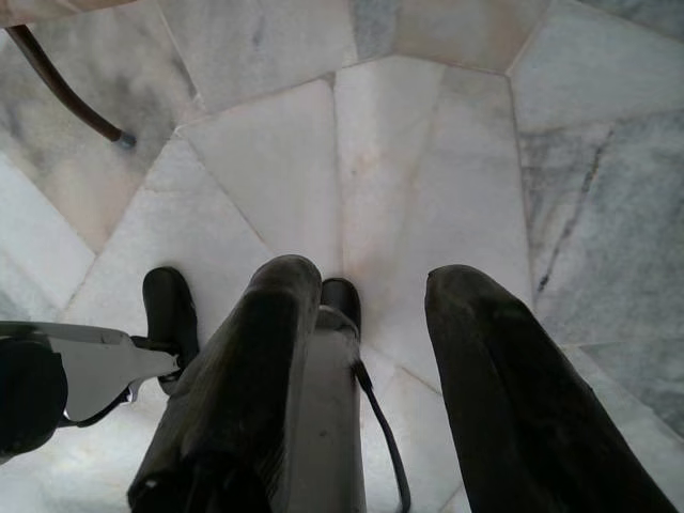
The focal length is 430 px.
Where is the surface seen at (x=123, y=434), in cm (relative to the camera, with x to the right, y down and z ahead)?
(-35.6, 29.7, 70.1)

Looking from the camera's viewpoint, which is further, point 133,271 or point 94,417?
point 133,271

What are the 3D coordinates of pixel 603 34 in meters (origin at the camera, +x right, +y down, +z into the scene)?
(0.350, -0.291, 0.574)

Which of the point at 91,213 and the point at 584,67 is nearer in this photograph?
the point at 584,67

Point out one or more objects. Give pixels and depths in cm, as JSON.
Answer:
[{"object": "marble floor", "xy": [428, 129], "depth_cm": 61.0}]

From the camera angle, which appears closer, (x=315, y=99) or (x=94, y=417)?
(x=94, y=417)

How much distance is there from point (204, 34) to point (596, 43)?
54.6 cm

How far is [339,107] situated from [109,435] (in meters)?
0.639

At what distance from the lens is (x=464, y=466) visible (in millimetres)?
73

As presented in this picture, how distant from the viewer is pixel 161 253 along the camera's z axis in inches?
26.57

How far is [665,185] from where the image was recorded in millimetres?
586

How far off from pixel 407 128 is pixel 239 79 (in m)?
0.254

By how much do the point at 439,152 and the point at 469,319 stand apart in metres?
0.571

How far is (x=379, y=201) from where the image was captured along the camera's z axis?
62.7cm

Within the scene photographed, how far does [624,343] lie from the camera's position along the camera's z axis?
606mm

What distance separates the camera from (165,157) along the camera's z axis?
0.650m

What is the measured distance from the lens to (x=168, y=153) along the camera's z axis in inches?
25.53

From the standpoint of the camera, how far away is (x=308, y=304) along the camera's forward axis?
0.080 m
